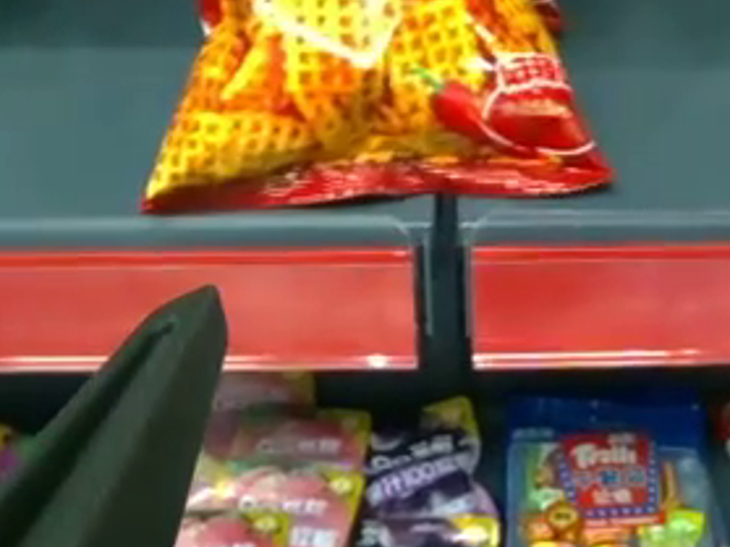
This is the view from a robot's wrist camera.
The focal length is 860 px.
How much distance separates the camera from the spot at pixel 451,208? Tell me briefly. Relative to the camera, the spot at pixel 451,208 sits at a depth of 0.281 metres.
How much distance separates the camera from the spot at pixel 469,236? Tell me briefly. Relative to the camera, the spot at pixel 469,236 sits at a depth of 0.266 metres.
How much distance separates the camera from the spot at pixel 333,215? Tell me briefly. Relative to the camera, the spot at pixel 333,215 sits at a depth of 0.277 metres.
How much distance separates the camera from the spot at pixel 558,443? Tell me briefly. Relative to the camera, the spot at pixel 558,443 sits at a depth of 0.613 metres.
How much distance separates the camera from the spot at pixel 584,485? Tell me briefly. Relative to the camera, the spot at pixel 584,485 sits at a depth of 0.585 metres.
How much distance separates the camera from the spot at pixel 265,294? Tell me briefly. Relative to the camera, the spot at pixel 265,294 sits at a depth of 0.276 metres.
